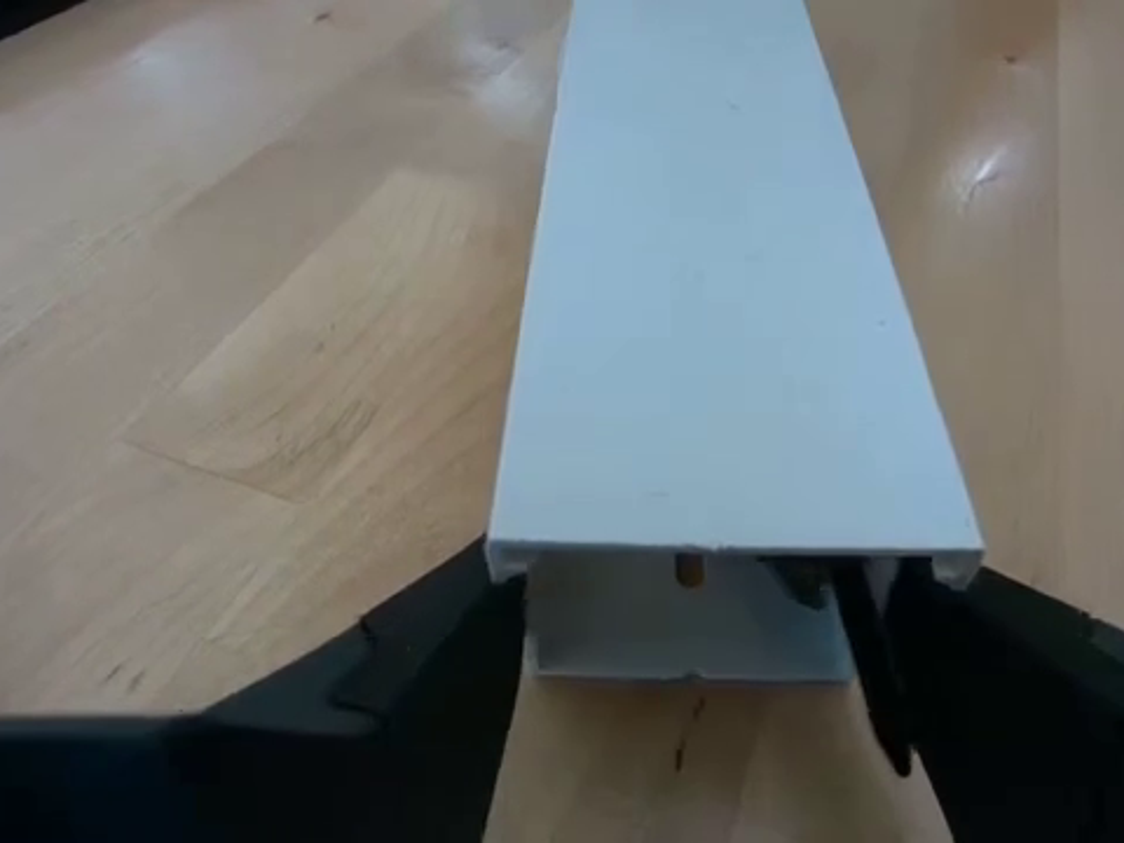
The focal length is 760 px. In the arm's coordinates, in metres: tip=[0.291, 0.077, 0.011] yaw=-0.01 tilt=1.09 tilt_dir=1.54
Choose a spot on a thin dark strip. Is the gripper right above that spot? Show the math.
Thin dark strip: at (867, 682)
Spot straight below the gripper: (707, 560)
Offset right in the picture ≈ 0.020 m
Offset up in the picture ≈ -0.018 m
Picture right, in the arm's axes = (cos(yaw), sin(yaw)) = (cos(-0.01), sin(-0.01)) = (1.000, -0.010)
Picture up, in the arm's axes = (-sin(yaw), cos(yaw)) = (0.010, 1.000)
Move = offset right · picture right + offset up · picture up = 0.020 · (1.000, -0.010) + (-0.018) · (0.010, 1.000) = (0.020, -0.018) m
New position = tip + move = (0.291, 0.077) + (0.020, -0.018) = (0.311, 0.059) m
Distance to move = √(0.020² + (-0.018)²) = 0.027 m
Lined up (within 0.02 m)? 0.027 ≥ 0.02, so no
